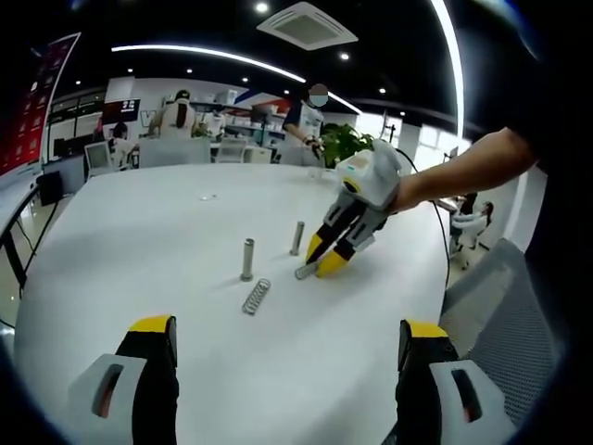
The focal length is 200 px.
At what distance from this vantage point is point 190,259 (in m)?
0.259

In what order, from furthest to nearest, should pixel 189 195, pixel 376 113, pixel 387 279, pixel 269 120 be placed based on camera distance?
1. pixel 376 113
2. pixel 269 120
3. pixel 189 195
4. pixel 387 279

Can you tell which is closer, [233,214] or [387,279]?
[387,279]

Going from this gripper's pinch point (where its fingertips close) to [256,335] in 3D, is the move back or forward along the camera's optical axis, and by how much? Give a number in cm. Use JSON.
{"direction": "forward", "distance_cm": 5.8}

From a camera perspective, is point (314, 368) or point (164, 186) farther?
point (164, 186)

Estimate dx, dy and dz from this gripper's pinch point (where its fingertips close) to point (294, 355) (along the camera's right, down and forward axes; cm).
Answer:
(-0.3, 6.1, 4.4)

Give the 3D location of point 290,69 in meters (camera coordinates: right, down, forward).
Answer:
(-0.071, -3.903, 3.603)

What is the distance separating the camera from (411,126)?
4022 millimetres

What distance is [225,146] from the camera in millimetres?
2721

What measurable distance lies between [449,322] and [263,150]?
3.331 metres

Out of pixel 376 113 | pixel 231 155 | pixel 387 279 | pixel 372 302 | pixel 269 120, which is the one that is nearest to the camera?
pixel 372 302

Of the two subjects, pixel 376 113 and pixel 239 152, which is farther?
pixel 376 113

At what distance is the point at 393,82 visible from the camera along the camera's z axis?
117.39 inches

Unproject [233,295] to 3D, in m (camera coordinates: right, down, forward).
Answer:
(-0.071, 0.078, 0.218)

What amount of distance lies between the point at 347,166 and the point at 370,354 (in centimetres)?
21.9

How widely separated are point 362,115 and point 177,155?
5525 millimetres

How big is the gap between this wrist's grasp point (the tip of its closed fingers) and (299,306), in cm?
11.2

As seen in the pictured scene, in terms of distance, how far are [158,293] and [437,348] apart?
0.260m

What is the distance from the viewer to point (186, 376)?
112mm

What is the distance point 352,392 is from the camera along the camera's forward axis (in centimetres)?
12.5

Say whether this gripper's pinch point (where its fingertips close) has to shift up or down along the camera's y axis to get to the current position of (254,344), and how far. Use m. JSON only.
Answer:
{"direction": "down", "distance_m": 0.051}

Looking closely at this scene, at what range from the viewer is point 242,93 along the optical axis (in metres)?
4.110

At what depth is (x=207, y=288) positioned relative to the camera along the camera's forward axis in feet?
0.707

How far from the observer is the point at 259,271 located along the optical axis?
270 mm

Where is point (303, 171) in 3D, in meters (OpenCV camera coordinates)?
(0.066, -0.382, 1.251)

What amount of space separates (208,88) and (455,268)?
6271 mm

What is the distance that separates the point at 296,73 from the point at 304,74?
187mm
